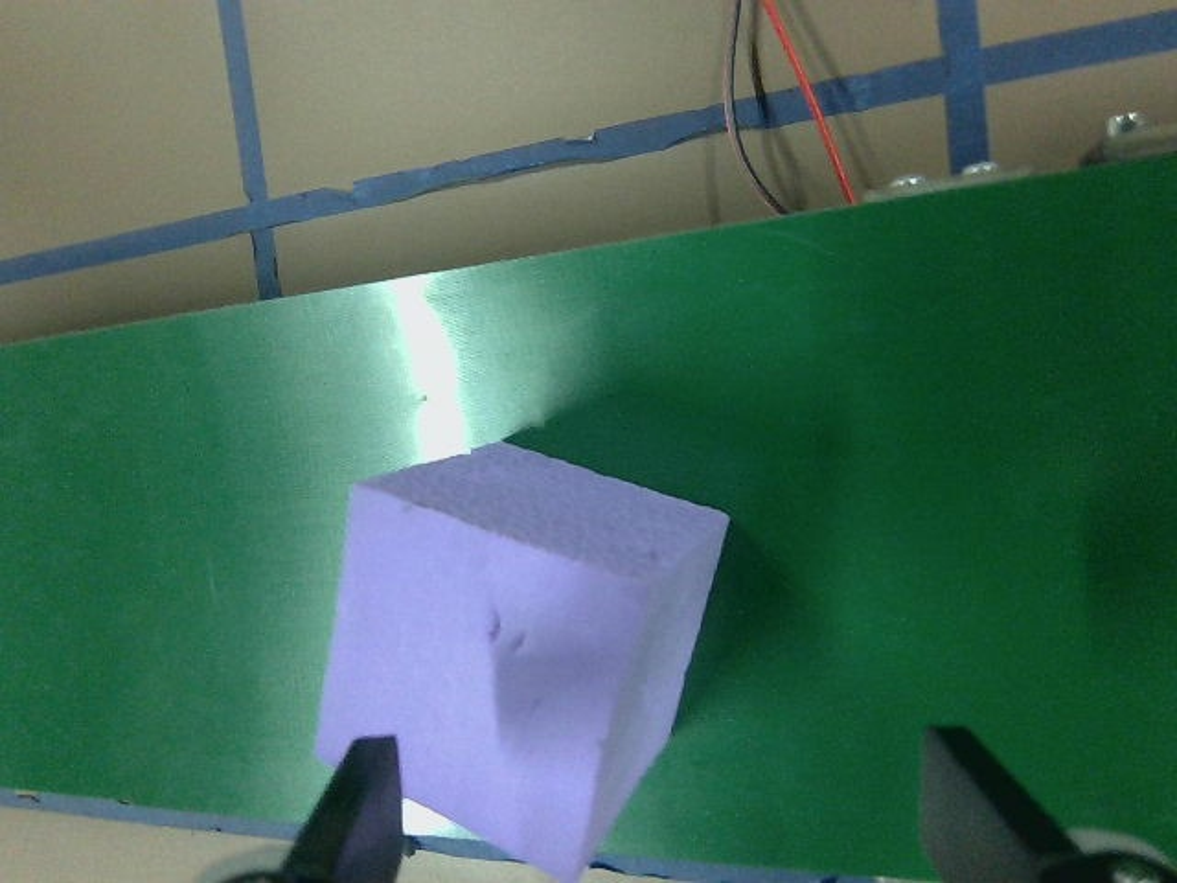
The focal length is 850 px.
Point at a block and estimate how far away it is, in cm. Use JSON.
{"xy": [525, 589], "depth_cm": 15.1}
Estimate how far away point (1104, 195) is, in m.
0.162
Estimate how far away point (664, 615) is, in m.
0.160
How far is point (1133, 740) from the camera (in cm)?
17.4
